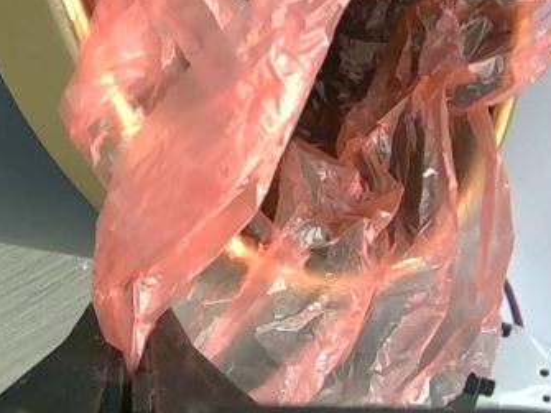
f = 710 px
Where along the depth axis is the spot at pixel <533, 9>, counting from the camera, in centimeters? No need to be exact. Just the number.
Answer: 26
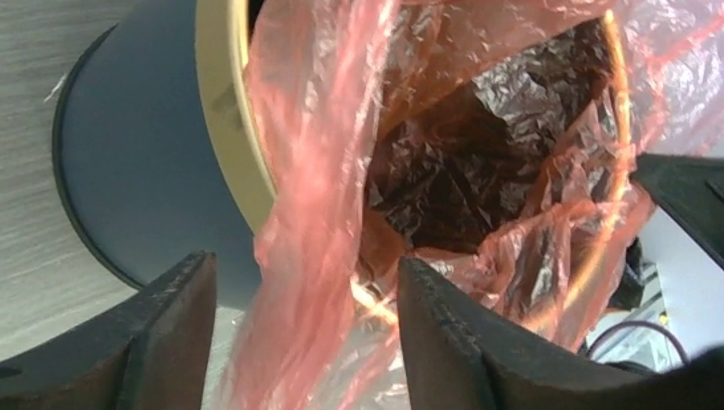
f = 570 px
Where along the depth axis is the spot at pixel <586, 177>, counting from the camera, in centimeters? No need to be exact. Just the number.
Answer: 29
